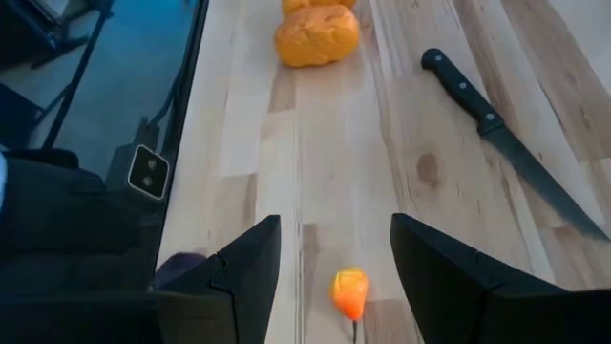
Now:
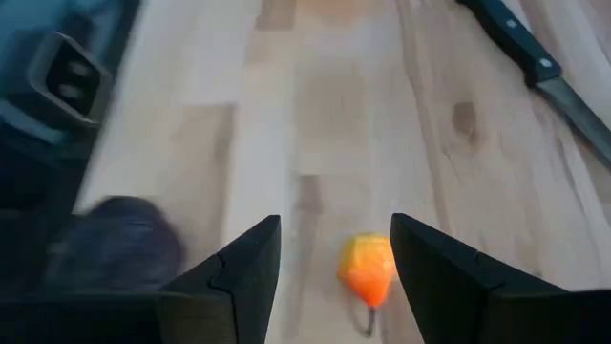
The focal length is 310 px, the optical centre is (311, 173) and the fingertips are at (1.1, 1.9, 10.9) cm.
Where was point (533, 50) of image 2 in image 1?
[480, 106]
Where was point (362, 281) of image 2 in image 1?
[346, 302]
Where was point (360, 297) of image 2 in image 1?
[345, 314]
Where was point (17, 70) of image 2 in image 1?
[116, 175]
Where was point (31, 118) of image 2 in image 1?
[125, 202]
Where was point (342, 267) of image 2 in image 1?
[333, 292]
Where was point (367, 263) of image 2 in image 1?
[345, 289]
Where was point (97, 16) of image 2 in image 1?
[159, 121]
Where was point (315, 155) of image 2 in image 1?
[314, 208]
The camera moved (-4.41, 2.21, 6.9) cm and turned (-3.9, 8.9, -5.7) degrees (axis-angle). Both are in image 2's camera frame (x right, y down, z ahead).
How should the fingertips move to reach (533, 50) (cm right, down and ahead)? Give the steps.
Match in image 1: (480, 106)
Lens distortion: small
Without the rotation = (480, 106) rotated by (3.9, -8.9, 5.7) degrees = (430, 103)
Shift in x = 430 - 533 = -103 px
Pixels from centre = 430 - 311 = 119 px
Depth = (focal length × move right - pixels from centre × move ahead) / shift = (310 × (-4.41) - 119 × 6.9) / (-103) = (-1367.1 - 821.1) / (-103) = -2188.2 / (-103) = 21.2 cm
Right of the camera ≈ 15.3 cm
Down from the camera ≈ -8.6 cm
From the fingertips = (right, down, depth) - fingertips = (15.3, -8.6, 21.2) - (1.1, 1.9, 10.9) = (14.2, -10.5, 10.3) cm
Between the fingers? no
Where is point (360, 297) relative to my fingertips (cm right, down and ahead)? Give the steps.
Match in image 1: (345, 314)
Lens distortion: small
Without the rotation = (345, 314) rotated by (3.9, -8.9, 5.7) degrees = (284, 289)
Shift in x = 284 - 360 = -76 px
Pixels from centre = 284 - 311 = -27 px
Depth = (focal length × move right - pixels from centre × move ahead) / shift = (310 × (-4.41) - (-27) × 6.9) / (-76) = (-1367.1 - (-186.3)) / (-76) = -1180.8 / (-76) = 15.5 cm
Right of the camera = (x - centre x) × depth / focal length = (360 - 311) × 15.5 / 310 = 2.5 cm
Down from the camera = (y - centre y) × depth / focal length = (297 - 173) × 15.5 / 310 = 6.2 cm
From the fingertips = (right, down, depth) - fingertips = (2.5, 6.2, 15.5) - (1.1, 1.9, 10.9) = (1.4, 4.3, 4.6) cm
Between the fingers? no
